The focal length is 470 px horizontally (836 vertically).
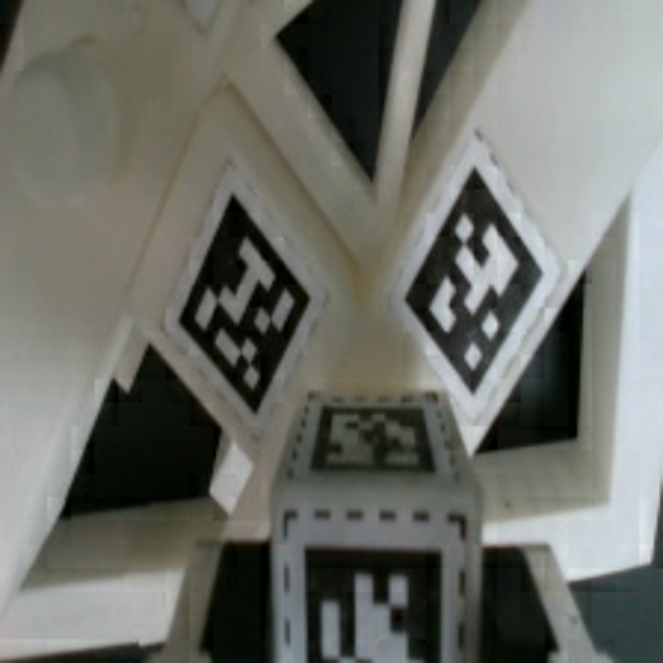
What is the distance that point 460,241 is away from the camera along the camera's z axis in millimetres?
97

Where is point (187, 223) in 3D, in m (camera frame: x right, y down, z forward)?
(-0.031, -0.012, 0.096)

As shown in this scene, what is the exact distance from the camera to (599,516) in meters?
0.14

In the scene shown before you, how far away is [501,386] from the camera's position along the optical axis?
0.339 feet

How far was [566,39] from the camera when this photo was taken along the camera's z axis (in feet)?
0.29

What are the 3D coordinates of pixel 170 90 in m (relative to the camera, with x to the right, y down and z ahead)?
(-0.032, -0.026, 0.092)

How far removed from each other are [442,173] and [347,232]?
0.02 meters

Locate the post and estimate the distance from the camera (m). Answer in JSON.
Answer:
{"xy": [404, 105], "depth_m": 0.101}

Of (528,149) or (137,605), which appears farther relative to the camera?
(137,605)

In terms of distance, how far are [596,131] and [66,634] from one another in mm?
159

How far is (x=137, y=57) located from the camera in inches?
3.55

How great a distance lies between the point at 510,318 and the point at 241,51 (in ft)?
0.21

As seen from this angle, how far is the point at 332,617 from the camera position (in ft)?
0.22

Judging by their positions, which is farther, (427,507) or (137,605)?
(137,605)

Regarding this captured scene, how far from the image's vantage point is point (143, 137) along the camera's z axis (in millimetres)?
93

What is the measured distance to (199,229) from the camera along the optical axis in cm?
9.7
